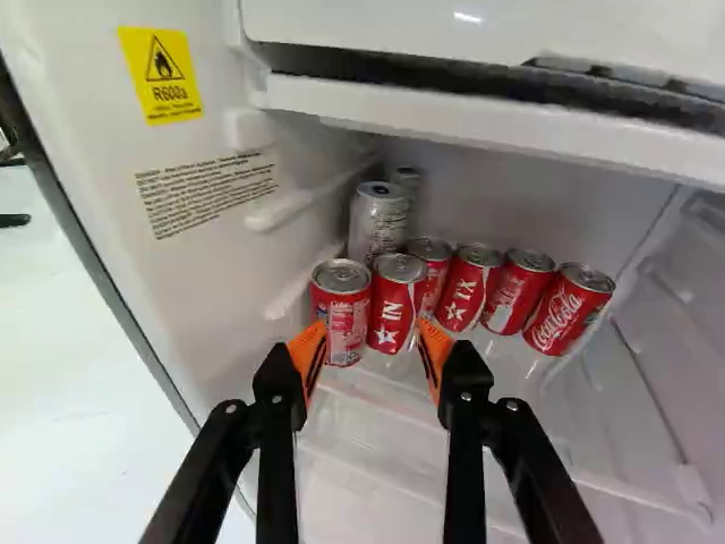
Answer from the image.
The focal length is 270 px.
1. On which side should I place a label so it sits over the red can at (x=580, y=291), right or left?
Right
2. Would the red can at (x=580, y=291) have to move rightward in the picture to reach its centre?
No
